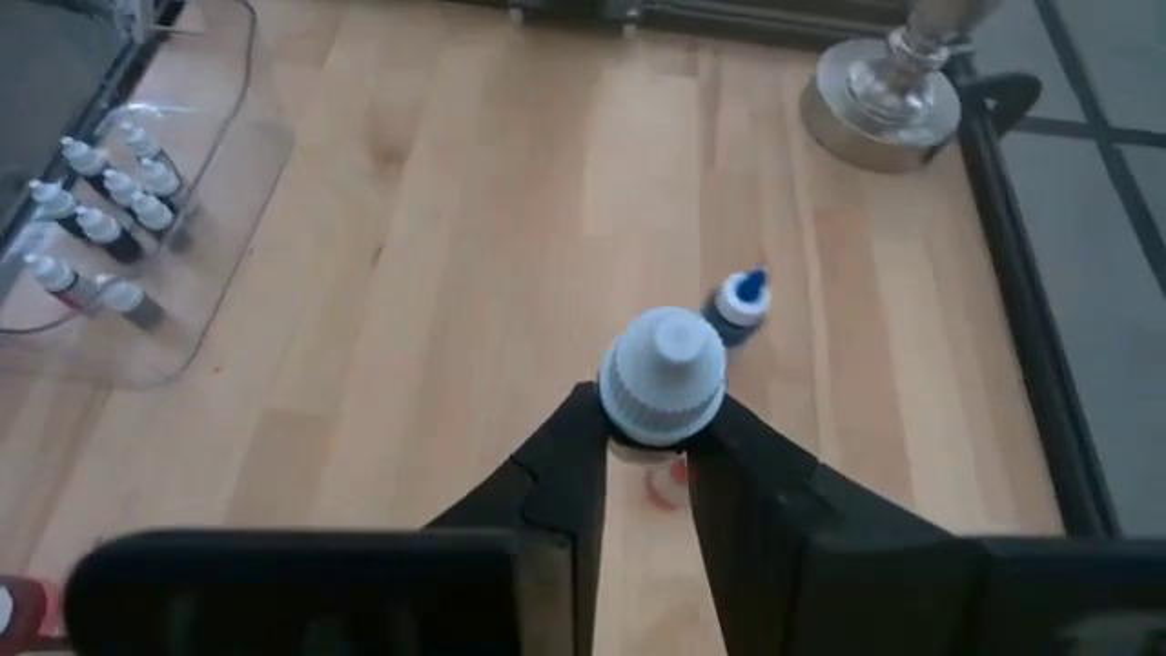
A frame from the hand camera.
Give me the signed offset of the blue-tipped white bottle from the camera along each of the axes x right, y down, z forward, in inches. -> (3.4, -0.3, 12.9)
